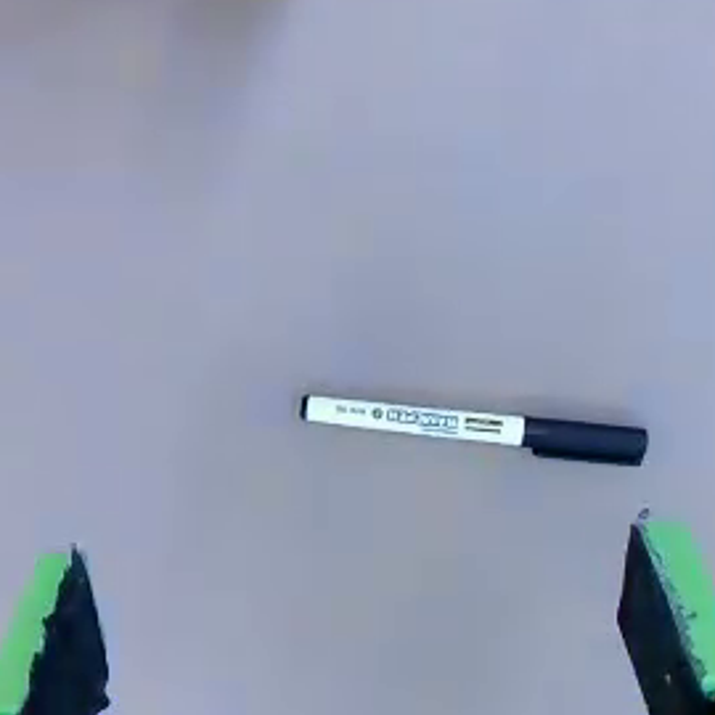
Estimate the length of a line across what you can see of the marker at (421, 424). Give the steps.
Physical size ≈ 13.8 cm
Endpoints: (299, 412), (644, 448)
Size in the image = √((644 - 299)² + (448 - 412)²) = 347 px
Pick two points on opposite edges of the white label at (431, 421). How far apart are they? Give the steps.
Physical size ≈ 8.6 cm
Endpoints: (306, 407), (521, 432)
Size in the image = √((521 - 306)² + (432 - 407)²) = 216 px
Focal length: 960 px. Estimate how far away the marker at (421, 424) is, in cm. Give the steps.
Distance from the camera = focal length × physical size / size in the image = 960 × 13.8 / 347 = 38.2 cm
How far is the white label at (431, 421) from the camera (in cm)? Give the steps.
Distance from the camera = focal length × physical size / size in the image = 960 × 8.6 / 216 = 38.2 cm
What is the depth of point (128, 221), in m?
0.38
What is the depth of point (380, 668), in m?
0.39
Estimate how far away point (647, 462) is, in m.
0.37
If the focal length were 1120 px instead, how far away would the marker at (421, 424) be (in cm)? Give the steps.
Distance from the camera = focal length × physical size / size in the image = 1120 × 13.8 / 347 = 44.5 cm
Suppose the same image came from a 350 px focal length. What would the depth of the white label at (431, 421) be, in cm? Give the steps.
Distance from the camera = focal length × physical size / size in the image = 350 × 8.6 / 216 = 13.9 cm
